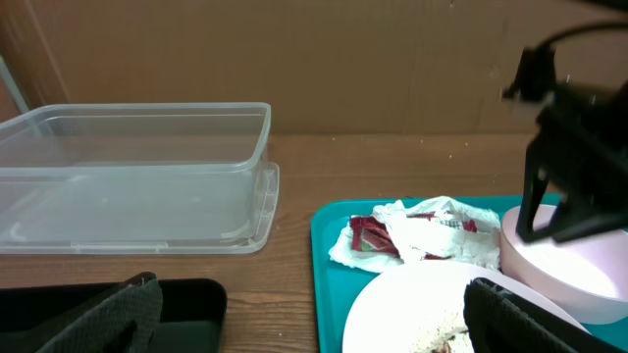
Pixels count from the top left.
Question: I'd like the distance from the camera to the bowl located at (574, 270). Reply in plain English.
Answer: Around 0.308 meters.

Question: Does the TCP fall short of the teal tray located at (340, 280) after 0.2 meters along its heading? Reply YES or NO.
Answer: NO

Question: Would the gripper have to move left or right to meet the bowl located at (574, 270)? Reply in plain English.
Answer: The bowl located at (574, 270)? right.

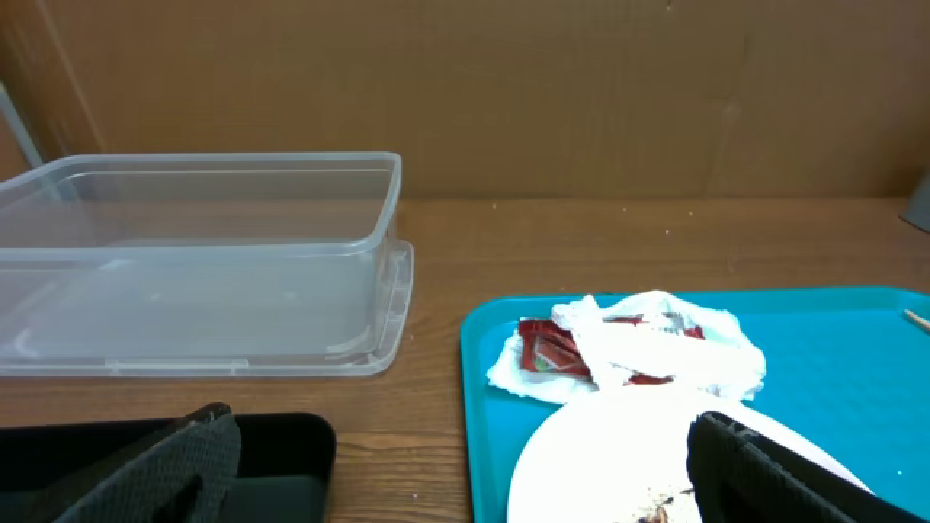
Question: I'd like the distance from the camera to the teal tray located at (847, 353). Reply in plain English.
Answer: Around 0.355 meters.

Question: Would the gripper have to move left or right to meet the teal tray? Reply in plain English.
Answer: The teal tray? right.

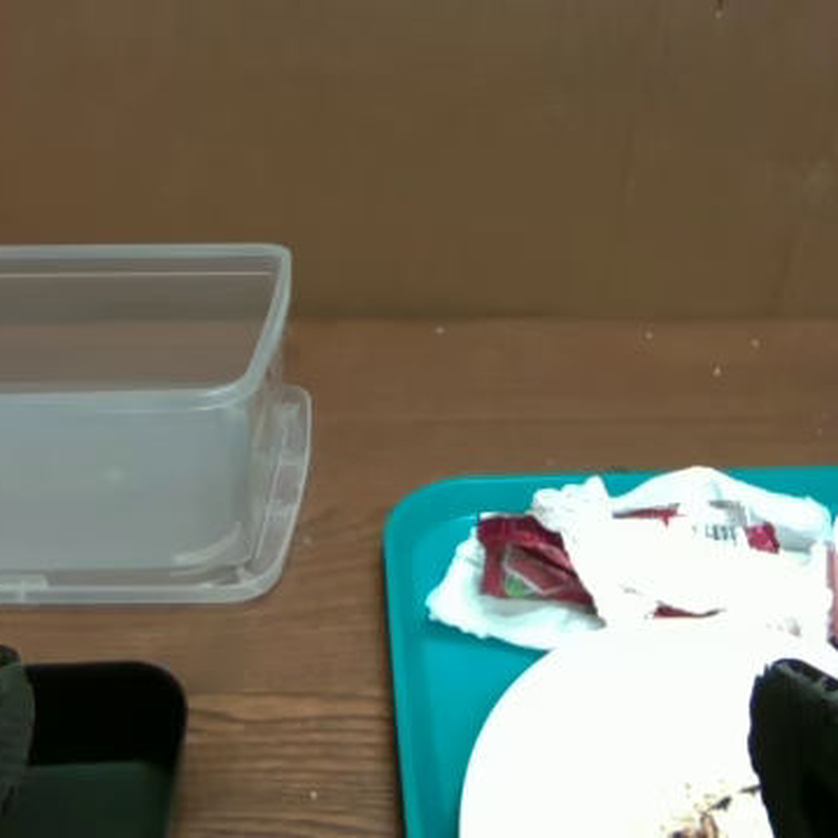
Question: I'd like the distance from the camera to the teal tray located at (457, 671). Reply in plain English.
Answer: Around 0.301 meters.

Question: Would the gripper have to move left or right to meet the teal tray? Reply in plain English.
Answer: The teal tray? right.

